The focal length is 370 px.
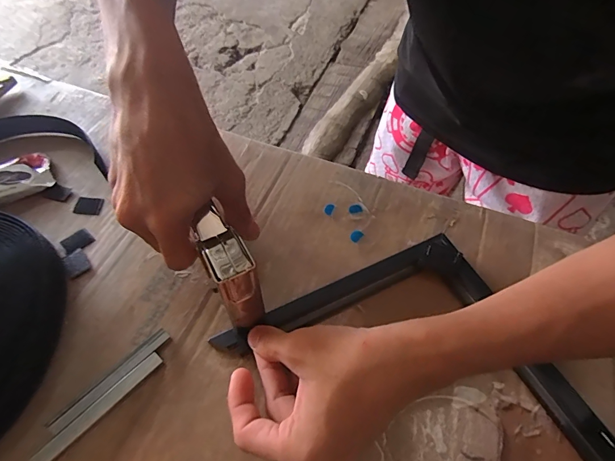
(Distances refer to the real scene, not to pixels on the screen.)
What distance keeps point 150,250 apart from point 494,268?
28.7 cm

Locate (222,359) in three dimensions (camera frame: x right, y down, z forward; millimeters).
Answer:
(-63, 95, 271)

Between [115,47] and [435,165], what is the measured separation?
43.1 cm

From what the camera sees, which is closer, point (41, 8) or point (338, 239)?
point (338, 239)

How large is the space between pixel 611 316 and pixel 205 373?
0.248m

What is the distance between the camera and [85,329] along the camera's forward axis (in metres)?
0.272

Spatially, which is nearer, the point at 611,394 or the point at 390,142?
the point at 611,394

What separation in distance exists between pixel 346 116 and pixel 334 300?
4.517ft

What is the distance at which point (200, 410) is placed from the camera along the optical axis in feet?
0.823

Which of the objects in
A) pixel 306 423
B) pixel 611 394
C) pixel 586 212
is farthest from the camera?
pixel 586 212

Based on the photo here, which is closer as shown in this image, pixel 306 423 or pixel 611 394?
pixel 306 423

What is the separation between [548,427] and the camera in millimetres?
240

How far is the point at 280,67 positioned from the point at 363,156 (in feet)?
2.300

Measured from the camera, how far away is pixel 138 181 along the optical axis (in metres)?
0.213

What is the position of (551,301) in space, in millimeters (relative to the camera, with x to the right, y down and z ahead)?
(131, 38, 200)

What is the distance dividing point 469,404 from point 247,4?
2396 mm

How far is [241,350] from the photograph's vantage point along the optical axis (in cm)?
26.7

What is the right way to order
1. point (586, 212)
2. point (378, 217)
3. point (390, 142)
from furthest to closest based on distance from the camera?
point (390, 142) > point (586, 212) > point (378, 217)

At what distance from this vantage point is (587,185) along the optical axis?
0.413 meters

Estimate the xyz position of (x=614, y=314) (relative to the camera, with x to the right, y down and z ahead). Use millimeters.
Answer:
(158, 43, 193)

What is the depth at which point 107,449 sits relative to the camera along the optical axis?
23.5cm

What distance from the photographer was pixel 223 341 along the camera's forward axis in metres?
0.263

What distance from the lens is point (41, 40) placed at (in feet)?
6.380
